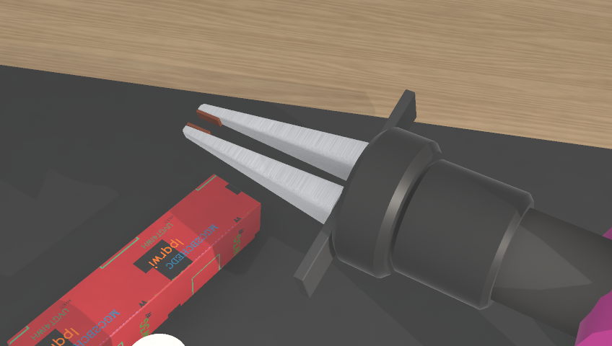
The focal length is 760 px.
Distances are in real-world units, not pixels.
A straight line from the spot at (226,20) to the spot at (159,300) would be 1.663 m long.
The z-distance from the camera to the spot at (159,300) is 0.526 m.
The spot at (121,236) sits 0.600 m from the camera.
